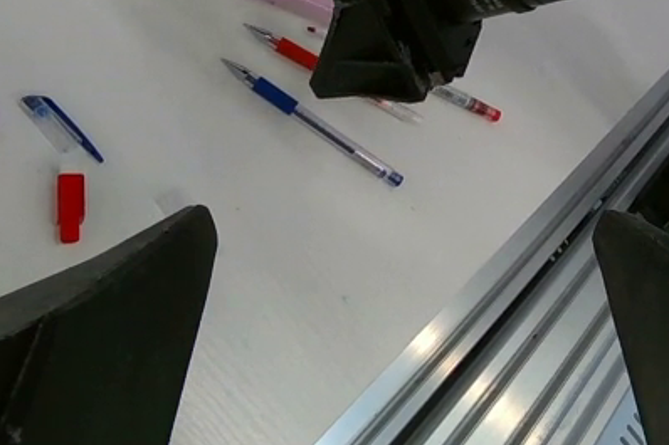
If a wiper moved leftward across the whole photo, which would it pass later, the red cap at (69, 183) or the blue pen at (286, 103)?
A. the blue pen
B. the red cap

B

If someone viewed this photo upside down, would the red cap at (69, 183) look lower than the red pen at (289, 49) to them?
A. no
B. yes

A

Sorting detections by x ascending, would the red cap at (69, 183) come after or before an object sitting exactly at the image centre?
A. before
B. after

A

